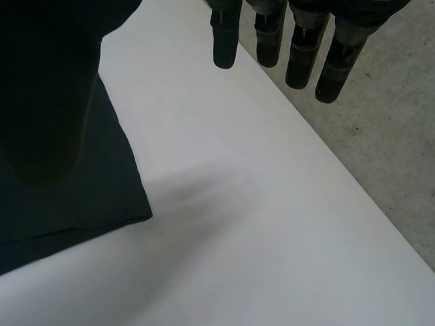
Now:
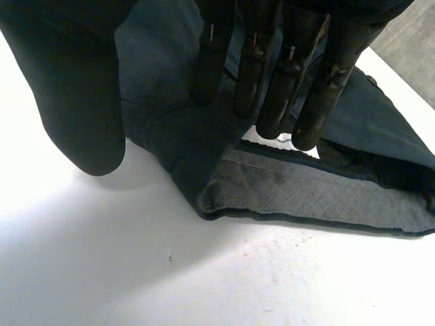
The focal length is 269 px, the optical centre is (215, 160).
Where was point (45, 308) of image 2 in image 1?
out of view
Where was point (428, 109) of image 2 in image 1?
[314, 138]
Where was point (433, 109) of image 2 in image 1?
[319, 136]
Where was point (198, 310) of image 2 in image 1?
out of view
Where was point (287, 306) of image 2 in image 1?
out of view
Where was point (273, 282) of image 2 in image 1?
out of view
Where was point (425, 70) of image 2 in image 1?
[313, 105]
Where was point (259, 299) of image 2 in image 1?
out of view
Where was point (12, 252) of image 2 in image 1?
out of view
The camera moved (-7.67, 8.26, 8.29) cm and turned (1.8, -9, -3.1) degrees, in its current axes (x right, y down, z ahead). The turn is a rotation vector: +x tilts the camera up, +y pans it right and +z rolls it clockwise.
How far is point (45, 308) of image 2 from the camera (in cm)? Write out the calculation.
In image 1: out of view, so can't triangulate
Depth ≈ 8.2 cm
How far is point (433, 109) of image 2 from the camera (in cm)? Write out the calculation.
In image 1: (319, 136)
Lens distortion: small
Corrected for the turn = (319, 136) rotated by (-1.8, 9, 3.1) degrees = (372, 150)
Disparity in x = 372 − 433 = -61 px
Pixels from centre = 372 − 215 = 157 px
Depth = (focal length × move right − pixels from centre × move ahead) / disparity = (269 × (-7.67) − 157 × 8.29) / (-61) = (-2063.23 − 1301.53) / (-61) = -3364.76 / (-61) = 55.2 cm
